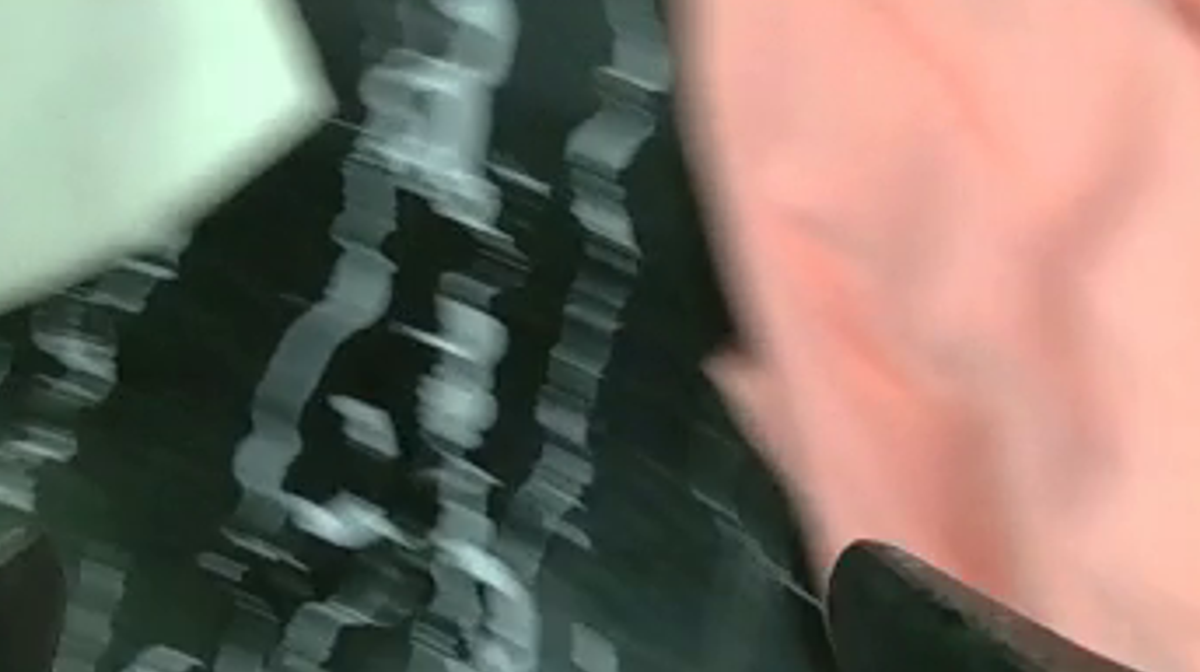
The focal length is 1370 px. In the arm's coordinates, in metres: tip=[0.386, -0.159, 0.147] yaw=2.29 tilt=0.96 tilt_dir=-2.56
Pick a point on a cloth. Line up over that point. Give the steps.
Cloth: pixel (1138, 103)
Spot straight below the gripper: (327, 557)
Error right in the picture ~ 0.189 m
Error up in the picture ~ 0.108 m
Picture right, in the arm's axes = (cos(yaw), sin(yaw)) = (cos(2.29), sin(2.29)) = (-0.659, 0.752)
Picture up, in the arm's axes = (-sin(yaw), cos(yaw)) = (-0.752, -0.659)
Move = error right * picture right + error up * picture up = 0.189 * (-0.659, 0.752) + 0.108 * (-0.752, -0.659) = (-0.206, 0.071) m
Goal = tip + move = (0.386, -0.159) + (-0.206, 0.071) = (0.180, -0.088) m
Distance to move = sqrt((-0.206)**2 + 0.071**2) = 0.218 m
Already lined up (within 0.02 m)? 0.218 >= 0.02, so no
